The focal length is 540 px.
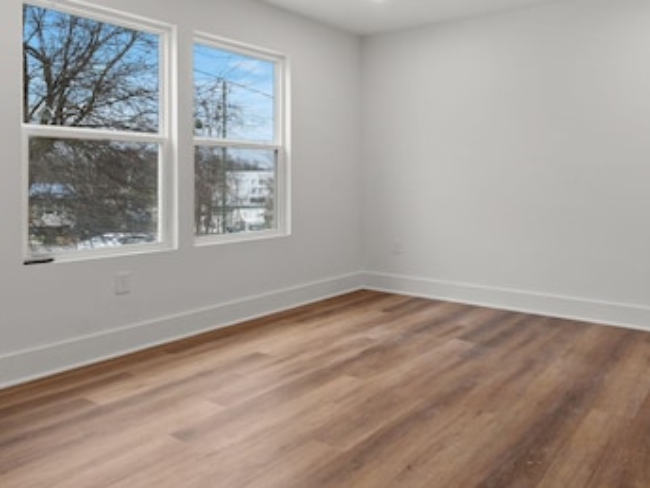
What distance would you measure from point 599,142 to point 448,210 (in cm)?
151

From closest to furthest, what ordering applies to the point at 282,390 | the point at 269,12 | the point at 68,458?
1. the point at 68,458
2. the point at 282,390
3. the point at 269,12

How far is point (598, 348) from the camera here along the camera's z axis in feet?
11.1

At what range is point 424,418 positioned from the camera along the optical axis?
102 inches

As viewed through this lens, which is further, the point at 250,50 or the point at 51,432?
the point at 250,50

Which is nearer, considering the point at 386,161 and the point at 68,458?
the point at 68,458

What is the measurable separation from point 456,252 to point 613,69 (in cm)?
208

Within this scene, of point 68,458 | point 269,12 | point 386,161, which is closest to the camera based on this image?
point 68,458

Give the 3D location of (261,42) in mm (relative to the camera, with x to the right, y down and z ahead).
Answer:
(-498, -1662, 4420)

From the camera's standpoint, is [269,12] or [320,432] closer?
[320,432]

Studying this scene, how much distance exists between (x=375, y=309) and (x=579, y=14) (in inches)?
117

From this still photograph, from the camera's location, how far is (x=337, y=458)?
2304mm

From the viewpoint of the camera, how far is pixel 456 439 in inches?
93.3

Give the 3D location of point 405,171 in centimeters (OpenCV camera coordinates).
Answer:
(80, -72, 515)

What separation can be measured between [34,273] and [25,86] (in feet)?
3.52

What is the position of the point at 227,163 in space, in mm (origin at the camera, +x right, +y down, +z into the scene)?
(-741, -658, 4457)

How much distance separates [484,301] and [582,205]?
124 cm

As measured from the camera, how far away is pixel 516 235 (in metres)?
4.41

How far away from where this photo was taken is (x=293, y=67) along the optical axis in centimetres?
470

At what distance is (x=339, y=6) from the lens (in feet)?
14.4

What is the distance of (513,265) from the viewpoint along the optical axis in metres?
4.47

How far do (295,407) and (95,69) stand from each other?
2.47 m

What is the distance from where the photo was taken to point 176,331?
409 cm
